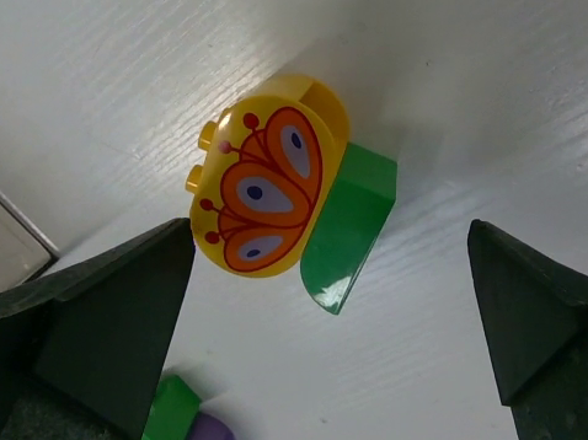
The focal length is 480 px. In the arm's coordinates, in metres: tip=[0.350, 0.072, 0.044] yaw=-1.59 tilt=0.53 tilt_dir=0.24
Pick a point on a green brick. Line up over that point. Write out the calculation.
Green brick: pixel (348, 223)
Going straight down, the gripper lands at: (328, 233)
Error right in the image: about 0.006 m
Error up in the image: about 0.004 m
Image right, in the arm's axes = (cos(yaw), sin(yaw)) = (cos(-1.59), sin(-1.59)) = (-0.019, -1.000)
Image up, in the arm's axes = (-sin(yaw), cos(yaw)) = (1.000, -0.019)
Move = error right * image right + error up * image up = 0.006 * (-0.019, -1.000) + 0.004 * (1.000, -0.019) = (0.004, -0.006) m
Target = tip + move = (0.350, 0.072) + (0.004, -0.006) = (0.354, 0.066) m
Length of the move = sqrt(0.004^2 + (-0.006)^2) = 0.007 m
Lined up already (within 0.02 m)? 0.007 < 0.02, so yes
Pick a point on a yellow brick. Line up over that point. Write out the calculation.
Yellow brick: pixel (265, 194)
Going straight down, the gripper lands at: (328, 233)
Error right in the image: about -0.019 m
Error up in the image: about 0.013 m
Image right, in the arm's axes = (cos(yaw), sin(yaw)) = (cos(-1.59), sin(-1.59)) = (-0.019, -1.000)
Image up, in the arm's axes = (-sin(yaw), cos(yaw)) = (1.000, -0.019)
Move = error right * image right + error up * image up = -0.019 * (-0.019, -1.000) + 0.013 * (1.000, -0.019) = (0.013, 0.019) m
Target = tip + move = (0.350, 0.072) + (0.013, 0.019) = (0.363, 0.091) m
Length of the move = sqrt(0.013^2 + 0.019^2) = 0.023 m
Lined up already (within 0.02 m)? 0.023 >= 0.02, so no
